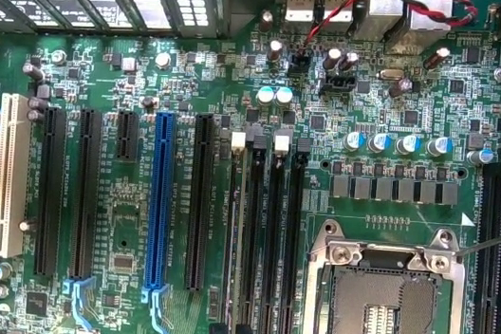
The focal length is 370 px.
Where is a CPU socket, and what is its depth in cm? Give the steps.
Position in the image: (381, 326)
Edge pixels: (304, 308), (461, 320)
Size in pixels = sqrt((461 - 304)^2 + (320 - 308)^2) = 157 px
Actual size: about 7.8 cm
Depth = focal length * actual size / size in pixels = 370 * 7.8 / 157 = 18.4 cm
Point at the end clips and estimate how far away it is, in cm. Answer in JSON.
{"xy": [239, 140], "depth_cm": 17.8}
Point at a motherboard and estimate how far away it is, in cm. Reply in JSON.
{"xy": [136, 209], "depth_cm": 20.3}
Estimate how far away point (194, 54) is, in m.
0.200
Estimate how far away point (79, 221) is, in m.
0.196
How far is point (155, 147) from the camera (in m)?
0.193
